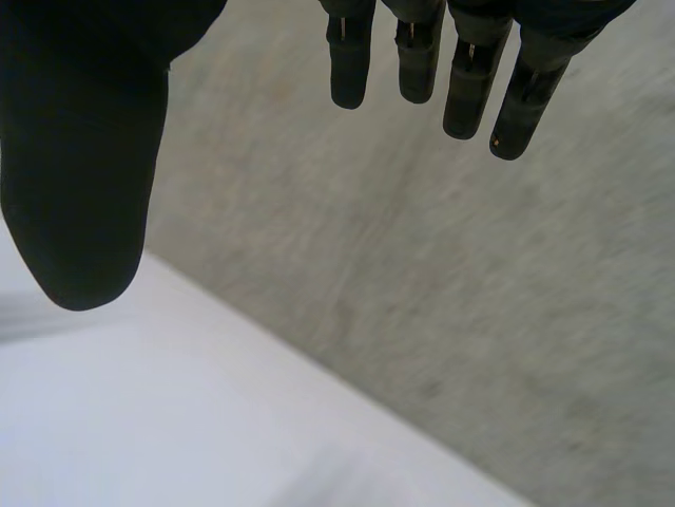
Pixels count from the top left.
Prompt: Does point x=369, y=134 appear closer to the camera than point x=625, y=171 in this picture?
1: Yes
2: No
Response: 2

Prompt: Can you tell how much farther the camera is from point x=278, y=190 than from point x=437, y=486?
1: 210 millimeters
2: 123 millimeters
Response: 1

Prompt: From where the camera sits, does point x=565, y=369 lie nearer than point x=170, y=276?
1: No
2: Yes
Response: 2

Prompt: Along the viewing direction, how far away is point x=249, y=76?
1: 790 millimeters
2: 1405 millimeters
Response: 1

